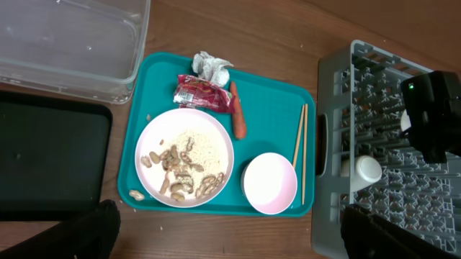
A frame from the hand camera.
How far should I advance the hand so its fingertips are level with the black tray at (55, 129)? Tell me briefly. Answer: Around 0.281 meters forward.
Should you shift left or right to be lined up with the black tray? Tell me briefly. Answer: Left, that's it.
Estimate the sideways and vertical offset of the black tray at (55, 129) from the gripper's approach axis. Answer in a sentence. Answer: The alignment correction needed for the black tray at (55, 129) in the gripper frame is 0.299 meters left and 0.100 meters down.
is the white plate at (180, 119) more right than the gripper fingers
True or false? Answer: false
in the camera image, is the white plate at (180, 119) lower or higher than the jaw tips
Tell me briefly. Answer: In the camera image, the white plate at (180, 119) appears higher than the jaw tips.
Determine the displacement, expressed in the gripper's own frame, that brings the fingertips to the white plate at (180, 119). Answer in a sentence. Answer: It's 0.100 meters left, 0.110 meters down and 0.347 meters forward.
